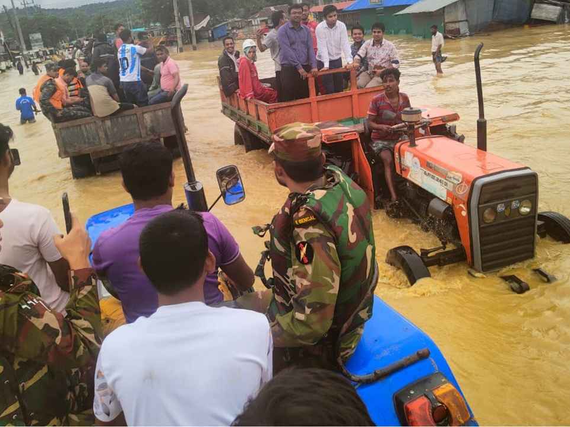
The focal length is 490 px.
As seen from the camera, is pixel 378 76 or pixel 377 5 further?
pixel 377 5

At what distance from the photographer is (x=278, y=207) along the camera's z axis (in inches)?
279

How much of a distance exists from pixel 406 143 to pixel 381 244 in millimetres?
1201

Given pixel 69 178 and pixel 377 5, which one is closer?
pixel 69 178

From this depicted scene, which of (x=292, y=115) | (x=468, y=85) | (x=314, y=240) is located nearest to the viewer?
(x=314, y=240)

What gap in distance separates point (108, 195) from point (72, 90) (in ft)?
7.30

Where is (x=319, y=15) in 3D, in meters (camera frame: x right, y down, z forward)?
(3.21, -18.36, 45.13)

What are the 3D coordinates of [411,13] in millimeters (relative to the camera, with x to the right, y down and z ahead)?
(7855, -12479, 30402)

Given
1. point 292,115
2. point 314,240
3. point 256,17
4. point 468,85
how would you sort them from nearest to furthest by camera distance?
point 314,240 < point 292,115 < point 468,85 < point 256,17

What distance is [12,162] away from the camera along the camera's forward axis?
9.38 ft

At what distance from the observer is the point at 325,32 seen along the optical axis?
8696 millimetres

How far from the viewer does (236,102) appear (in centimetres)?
988

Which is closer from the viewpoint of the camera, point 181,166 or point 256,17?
point 181,166

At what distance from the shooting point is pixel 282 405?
1.01m

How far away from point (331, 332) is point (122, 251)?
104cm

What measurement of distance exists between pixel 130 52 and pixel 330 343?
8.23 meters

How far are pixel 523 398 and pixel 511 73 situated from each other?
15132 mm

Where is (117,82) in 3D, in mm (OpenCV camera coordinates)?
(-3568, -2796, 10370)

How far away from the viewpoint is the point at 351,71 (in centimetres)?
751

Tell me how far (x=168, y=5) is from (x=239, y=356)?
6756cm

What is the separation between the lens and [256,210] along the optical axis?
24.0 feet

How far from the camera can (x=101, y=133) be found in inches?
356

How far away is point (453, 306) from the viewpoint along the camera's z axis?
4381mm
